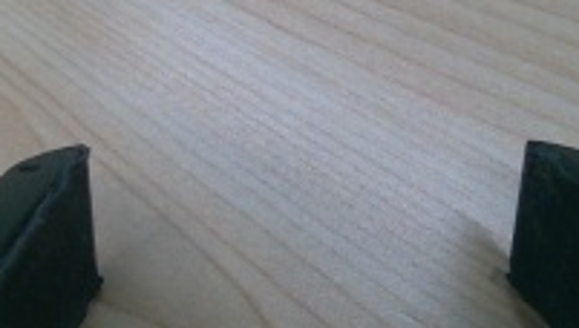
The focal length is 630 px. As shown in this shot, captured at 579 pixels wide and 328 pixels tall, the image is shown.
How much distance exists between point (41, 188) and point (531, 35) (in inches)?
4.07

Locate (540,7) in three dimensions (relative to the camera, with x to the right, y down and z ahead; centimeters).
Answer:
(5.4, -3.4, 13.6)

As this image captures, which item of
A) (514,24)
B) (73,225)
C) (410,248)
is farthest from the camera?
(514,24)

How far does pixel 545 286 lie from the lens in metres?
0.087

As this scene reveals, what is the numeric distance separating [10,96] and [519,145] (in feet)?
0.322

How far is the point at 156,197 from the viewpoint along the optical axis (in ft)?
0.363

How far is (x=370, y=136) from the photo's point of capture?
0.119m

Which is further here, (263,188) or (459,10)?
(459,10)

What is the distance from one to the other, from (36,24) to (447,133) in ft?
0.283

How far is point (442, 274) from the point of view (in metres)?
0.107

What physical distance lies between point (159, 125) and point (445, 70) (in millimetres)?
58

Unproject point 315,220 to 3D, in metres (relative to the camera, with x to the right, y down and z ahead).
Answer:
(0.004, 0.010, 0.111)

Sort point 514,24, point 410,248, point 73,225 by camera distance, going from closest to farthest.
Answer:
point 73,225 < point 410,248 < point 514,24

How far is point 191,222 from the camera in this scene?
10.9 cm

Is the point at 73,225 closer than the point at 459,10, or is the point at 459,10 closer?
the point at 73,225

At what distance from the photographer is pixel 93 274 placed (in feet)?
0.329

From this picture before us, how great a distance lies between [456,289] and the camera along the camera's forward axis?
106 millimetres

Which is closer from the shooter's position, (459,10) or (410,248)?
(410,248)

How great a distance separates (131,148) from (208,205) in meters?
0.019

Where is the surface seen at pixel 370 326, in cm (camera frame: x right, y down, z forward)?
(1.3, 2.6, 10.2)

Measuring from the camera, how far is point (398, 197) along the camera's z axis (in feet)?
0.372

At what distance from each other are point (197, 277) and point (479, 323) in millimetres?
46

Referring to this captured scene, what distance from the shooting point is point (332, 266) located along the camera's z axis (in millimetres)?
107
